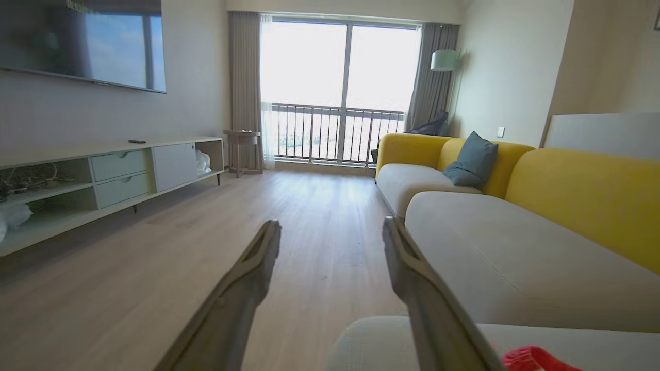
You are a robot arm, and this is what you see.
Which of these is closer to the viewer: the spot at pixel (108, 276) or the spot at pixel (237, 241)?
the spot at pixel (108, 276)
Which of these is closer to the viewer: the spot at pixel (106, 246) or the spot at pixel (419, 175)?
the spot at pixel (106, 246)
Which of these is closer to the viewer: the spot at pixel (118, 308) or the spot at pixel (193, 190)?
the spot at pixel (118, 308)
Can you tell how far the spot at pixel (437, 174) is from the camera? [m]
roughly 1.88 m
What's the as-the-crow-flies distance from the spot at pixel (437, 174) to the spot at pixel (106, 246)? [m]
roughly 2.08 m
